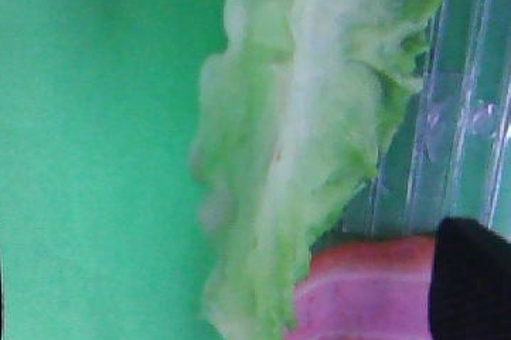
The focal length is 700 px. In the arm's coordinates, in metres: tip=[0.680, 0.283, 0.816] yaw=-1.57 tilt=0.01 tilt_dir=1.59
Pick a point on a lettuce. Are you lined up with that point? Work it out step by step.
Lettuce: pixel (312, 82)
Spot straight below the gripper: (212, 93)
Gap right in the picture ≈ 0.028 m
Gap up in the picture ≈ 0.006 m
Picture right, in the arm's axes = (cos(yaw), sin(yaw)) = (cos(-1.57), sin(-1.57)) = (0.001, -1.000)
Picture up, in the arm's axes = (-sin(yaw), cos(yaw)) = (1.000, 0.001)
Move = gap right * picture right + gap up * picture up = 0.028 * (0.001, -1.000) + 0.006 * (1.000, 0.001) = (0.006, -0.028) m
New position = tip + move = (0.680, 0.283) + (0.006, -0.028) = (0.686, 0.255) m
Length of the move = sqrt(0.006^2 + (-0.028)^2) = 0.029 m
Lined up (within 0.02 m)? 0.029 >= 0.02, so no
